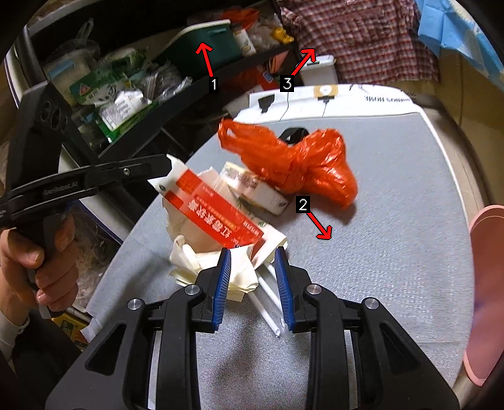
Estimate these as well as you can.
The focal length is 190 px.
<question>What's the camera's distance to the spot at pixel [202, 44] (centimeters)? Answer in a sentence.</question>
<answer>The spot at pixel [202, 44] has a depth from the camera of 38.9 centimetres.</answer>
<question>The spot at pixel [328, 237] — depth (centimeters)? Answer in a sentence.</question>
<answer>The estimated depth of the spot at pixel [328, 237] from the camera is 17.3 centimetres.</answer>
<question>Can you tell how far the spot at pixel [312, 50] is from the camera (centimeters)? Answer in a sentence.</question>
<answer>The spot at pixel [312, 50] lies at roughly 78.0 centimetres from the camera.</answer>
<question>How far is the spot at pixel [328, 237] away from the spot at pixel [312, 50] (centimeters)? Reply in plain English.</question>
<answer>Straight-line distance, the spot at pixel [328, 237] to the spot at pixel [312, 50]: 112.4 centimetres.</answer>
